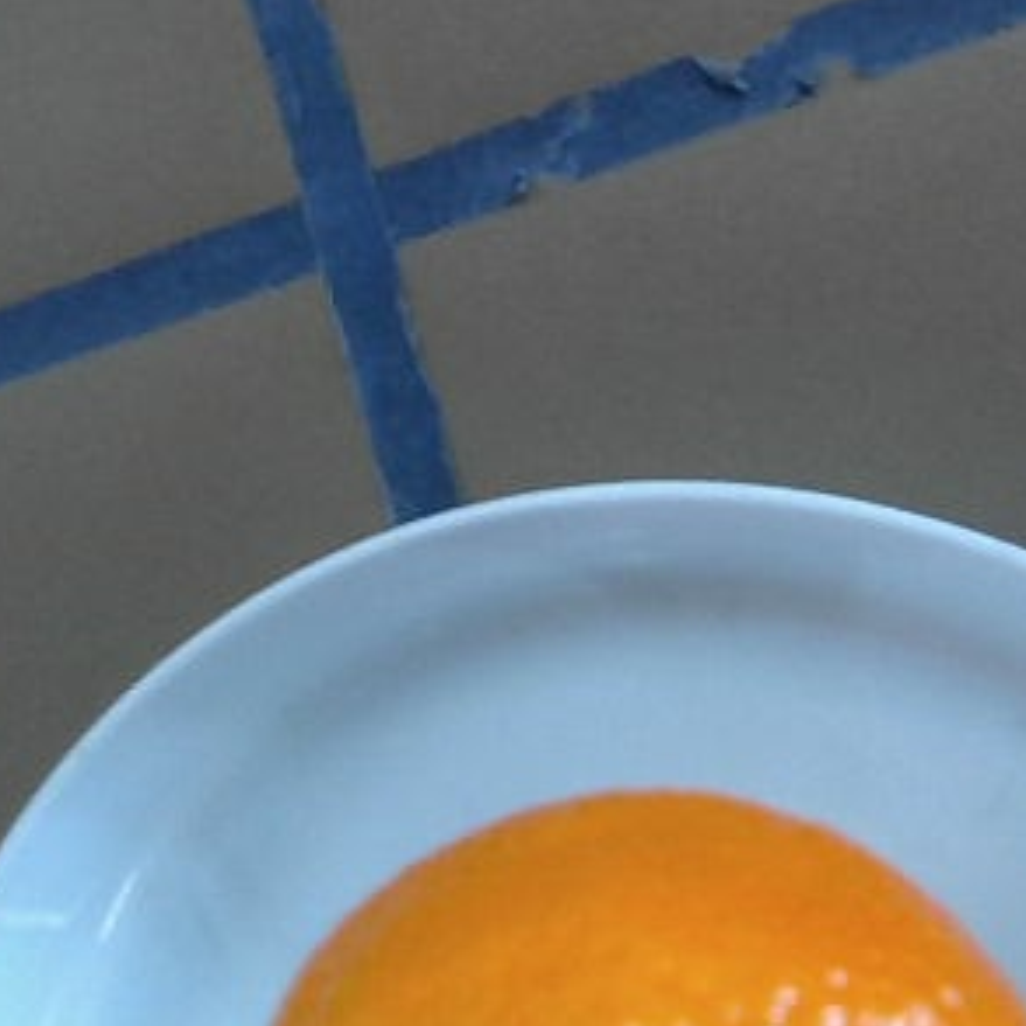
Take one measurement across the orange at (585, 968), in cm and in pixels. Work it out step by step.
Real size: about 6.7 cm
Edge pixels: (306, 968), (996, 968)
Apparent size = 996 - 306 = 690 px
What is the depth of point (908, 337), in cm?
18.2
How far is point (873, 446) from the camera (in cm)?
18.2
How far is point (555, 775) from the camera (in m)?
0.184
